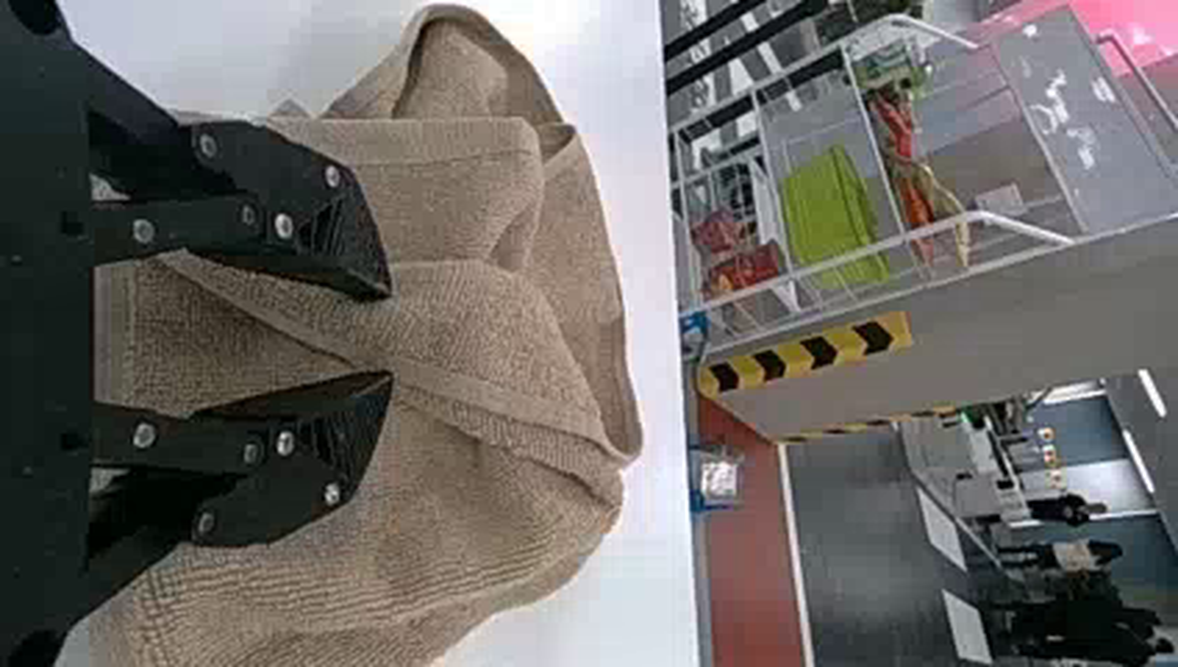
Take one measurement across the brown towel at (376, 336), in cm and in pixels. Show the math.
Physical size: about 23.8 cm
Opposite edges: (106, 336), (623, 336)
Size in pixels = 623 - 106 = 517 px
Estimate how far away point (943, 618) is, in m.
5.031
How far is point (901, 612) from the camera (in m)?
4.016
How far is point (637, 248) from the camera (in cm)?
50.0
